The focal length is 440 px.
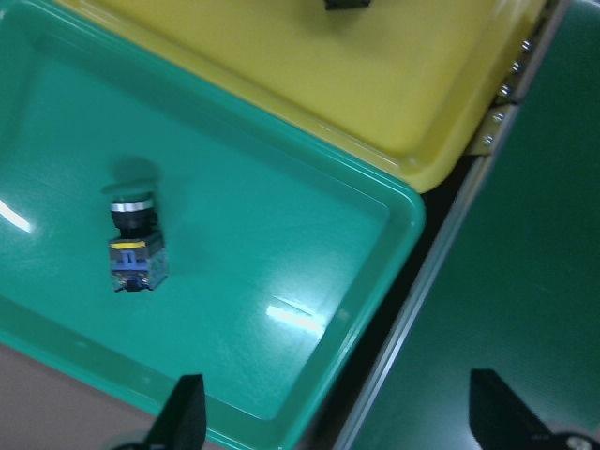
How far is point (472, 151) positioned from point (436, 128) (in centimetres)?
3.6

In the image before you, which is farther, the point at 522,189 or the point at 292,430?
the point at 292,430

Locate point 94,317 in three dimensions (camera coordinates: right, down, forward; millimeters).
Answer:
(-170, 76, 357)

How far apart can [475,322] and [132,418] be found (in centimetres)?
29.2

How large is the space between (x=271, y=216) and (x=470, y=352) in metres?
0.171

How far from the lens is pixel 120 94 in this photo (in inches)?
12.71

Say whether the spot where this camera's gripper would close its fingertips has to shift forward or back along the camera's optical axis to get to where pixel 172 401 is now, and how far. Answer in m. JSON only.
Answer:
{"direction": "back", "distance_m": 0.034}

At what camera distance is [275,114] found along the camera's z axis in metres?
0.302

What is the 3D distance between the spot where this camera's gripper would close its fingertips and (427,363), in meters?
0.153

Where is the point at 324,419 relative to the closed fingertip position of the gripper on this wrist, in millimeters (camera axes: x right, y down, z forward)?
(8, 109, 213)

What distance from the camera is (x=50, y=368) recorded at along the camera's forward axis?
1.195ft

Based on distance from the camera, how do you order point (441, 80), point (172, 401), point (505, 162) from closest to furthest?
point (172, 401) < point (505, 162) < point (441, 80)

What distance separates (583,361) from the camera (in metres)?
0.287

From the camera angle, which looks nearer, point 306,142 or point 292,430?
point 306,142

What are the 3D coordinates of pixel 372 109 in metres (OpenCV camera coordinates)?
(0.053, -0.087, 0.327)

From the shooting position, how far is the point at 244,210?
0.338 m

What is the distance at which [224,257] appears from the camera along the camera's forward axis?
34.6 centimetres

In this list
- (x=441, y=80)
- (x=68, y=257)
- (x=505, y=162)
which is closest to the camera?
(x=505, y=162)

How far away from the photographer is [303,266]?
34.5cm

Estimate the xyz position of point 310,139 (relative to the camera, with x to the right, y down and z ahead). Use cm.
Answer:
(0.6, -5.9, 30.1)

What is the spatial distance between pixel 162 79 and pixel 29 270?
191mm

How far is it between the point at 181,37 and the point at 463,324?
28.2cm

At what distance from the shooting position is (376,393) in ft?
0.970

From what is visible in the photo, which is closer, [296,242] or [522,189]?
[522,189]

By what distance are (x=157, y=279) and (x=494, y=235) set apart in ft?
0.784

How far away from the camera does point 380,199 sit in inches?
12.78

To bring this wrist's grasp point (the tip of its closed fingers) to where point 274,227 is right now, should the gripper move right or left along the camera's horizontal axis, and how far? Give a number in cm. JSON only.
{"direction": "left", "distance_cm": 3.3}
